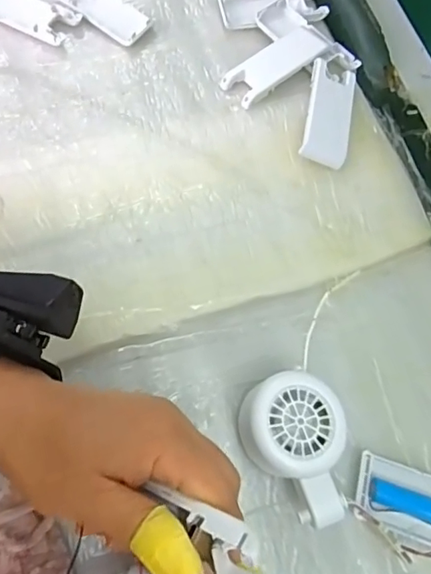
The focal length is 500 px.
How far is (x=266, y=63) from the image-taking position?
434 millimetres

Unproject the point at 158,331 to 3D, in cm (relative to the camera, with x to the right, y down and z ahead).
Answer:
(-4.1, 2.8, 36.5)

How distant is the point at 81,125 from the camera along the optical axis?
0.411m

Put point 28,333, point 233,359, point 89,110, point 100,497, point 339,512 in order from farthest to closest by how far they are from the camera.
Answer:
point 89,110
point 233,359
point 339,512
point 28,333
point 100,497

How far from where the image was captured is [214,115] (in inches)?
16.68

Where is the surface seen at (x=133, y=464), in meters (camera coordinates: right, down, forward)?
(-0.036, 0.074, 0.229)

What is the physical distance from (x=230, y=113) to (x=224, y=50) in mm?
86

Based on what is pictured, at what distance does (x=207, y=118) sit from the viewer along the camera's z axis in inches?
16.64

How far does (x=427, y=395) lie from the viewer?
1.256 ft

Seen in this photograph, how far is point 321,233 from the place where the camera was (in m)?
0.406

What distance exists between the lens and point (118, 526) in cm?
22.3

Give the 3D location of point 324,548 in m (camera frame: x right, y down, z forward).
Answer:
(0.066, 0.158, 0.348)

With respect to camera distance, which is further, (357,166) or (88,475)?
(357,166)

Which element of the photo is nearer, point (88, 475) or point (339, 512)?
point (88, 475)

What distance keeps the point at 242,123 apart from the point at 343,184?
0.101 m

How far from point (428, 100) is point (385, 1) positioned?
0.133 m

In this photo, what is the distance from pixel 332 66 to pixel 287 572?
0.393m

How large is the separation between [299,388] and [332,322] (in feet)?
0.273

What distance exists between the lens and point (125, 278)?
0.369 metres

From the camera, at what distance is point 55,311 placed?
26.0 centimetres

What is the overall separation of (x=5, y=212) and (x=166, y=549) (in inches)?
10.38

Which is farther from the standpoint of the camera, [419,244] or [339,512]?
[419,244]

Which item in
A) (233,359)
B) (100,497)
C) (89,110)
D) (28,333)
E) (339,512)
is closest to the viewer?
(100,497)
